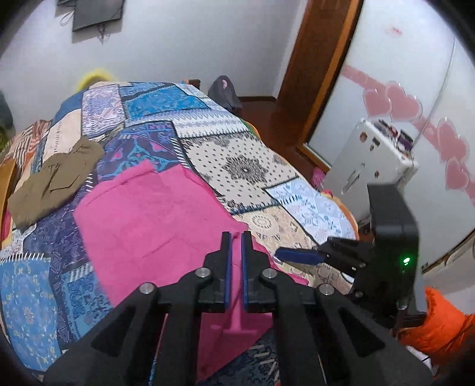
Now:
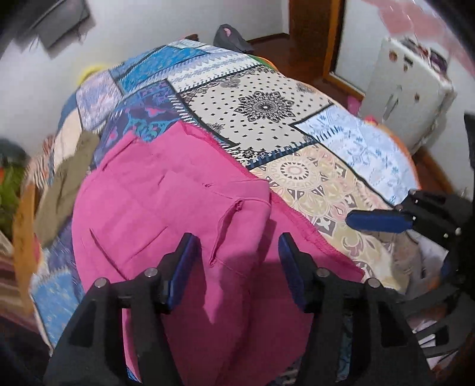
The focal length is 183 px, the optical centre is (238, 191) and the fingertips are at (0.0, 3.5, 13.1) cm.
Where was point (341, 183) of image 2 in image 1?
[293, 235]
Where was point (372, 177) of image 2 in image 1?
[317, 235]
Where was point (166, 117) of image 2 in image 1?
[167, 156]
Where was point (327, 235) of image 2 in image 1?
[279, 264]
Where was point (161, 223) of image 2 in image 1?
[171, 234]
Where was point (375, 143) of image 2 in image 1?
[325, 211]
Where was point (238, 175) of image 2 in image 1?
[226, 217]
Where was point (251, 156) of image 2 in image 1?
[233, 206]
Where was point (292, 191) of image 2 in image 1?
[259, 234]
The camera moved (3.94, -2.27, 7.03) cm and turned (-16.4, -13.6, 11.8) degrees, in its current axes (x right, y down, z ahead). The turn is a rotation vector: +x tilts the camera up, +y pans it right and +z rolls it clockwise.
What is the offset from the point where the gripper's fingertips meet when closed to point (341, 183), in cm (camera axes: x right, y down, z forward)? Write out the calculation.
Match in image 1: (293, 235)
Lens distortion: too large to triangulate
Estimated depth ≈ 17.9 cm
Right of the camera ≈ 11.5 cm
Down from the camera ≈ -0.9 cm
Offset = (right, down, depth) - fingertips = (11.5, -0.9, 17.9) - (0.0, 3.5, 13.1) = (11.5, -4.4, 4.8) cm
Between the fingers? no
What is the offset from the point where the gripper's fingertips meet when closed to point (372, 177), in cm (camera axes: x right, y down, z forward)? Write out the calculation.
Match in image 1: (317, 235)
Lens distortion: too large to triangulate
Estimated depth ≈ 18.9 cm
Right of the camera ≈ 17.3 cm
Down from the camera ≈ -1.8 cm
Offset = (right, down, depth) - fingertips = (17.3, -1.8, 18.9) - (0.0, 3.5, 13.1) = (17.3, -5.3, 5.8) cm
Between the fingers? no
